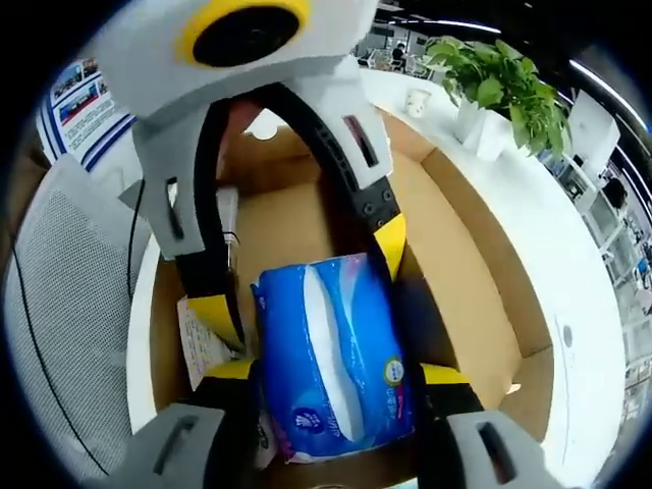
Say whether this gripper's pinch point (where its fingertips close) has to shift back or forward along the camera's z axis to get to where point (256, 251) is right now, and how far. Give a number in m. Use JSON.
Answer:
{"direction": "forward", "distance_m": 0.079}

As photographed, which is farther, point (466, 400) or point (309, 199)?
point (309, 199)

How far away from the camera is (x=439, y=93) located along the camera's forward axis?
2.518 ft

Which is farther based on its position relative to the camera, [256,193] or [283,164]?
[256,193]

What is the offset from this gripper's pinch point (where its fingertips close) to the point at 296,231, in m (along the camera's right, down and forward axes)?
(-0.052, -0.088, 0.095)

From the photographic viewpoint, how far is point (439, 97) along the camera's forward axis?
0.70 metres

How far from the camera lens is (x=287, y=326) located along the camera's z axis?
12.0cm

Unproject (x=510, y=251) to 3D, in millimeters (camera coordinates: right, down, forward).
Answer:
(186, -12, 172)

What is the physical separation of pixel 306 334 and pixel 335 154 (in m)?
0.09

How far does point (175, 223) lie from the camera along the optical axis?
0.237ft

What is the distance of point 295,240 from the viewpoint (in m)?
0.22

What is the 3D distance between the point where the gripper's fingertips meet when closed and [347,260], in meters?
0.06

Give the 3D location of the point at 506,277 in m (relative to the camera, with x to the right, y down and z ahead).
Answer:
(0.182, 0.016, 0.175)

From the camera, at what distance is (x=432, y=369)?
9.0 cm

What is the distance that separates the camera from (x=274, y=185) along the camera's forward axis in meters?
0.25

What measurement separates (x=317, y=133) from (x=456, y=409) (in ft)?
0.40

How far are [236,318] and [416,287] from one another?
10.1 cm

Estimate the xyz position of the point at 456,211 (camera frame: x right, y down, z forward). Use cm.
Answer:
(15.0, -6.3, 23.0)

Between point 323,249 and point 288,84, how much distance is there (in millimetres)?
162

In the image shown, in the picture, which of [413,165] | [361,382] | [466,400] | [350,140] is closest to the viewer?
[466,400]

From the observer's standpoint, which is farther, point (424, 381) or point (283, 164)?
point (283, 164)

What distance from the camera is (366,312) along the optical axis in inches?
4.94

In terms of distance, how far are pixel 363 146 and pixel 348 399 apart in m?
0.13

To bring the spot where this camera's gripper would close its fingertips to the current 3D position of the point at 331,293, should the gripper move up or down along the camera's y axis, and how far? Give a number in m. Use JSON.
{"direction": "up", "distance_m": 0.036}

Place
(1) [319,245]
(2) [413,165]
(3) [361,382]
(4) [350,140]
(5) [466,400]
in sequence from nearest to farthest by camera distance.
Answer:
1. (5) [466,400]
2. (4) [350,140]
3. (3) [361,382]
4. (1) [319,245]
5. (2) [413,165]

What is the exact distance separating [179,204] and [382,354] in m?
0.13

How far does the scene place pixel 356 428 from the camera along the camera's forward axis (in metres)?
0.09
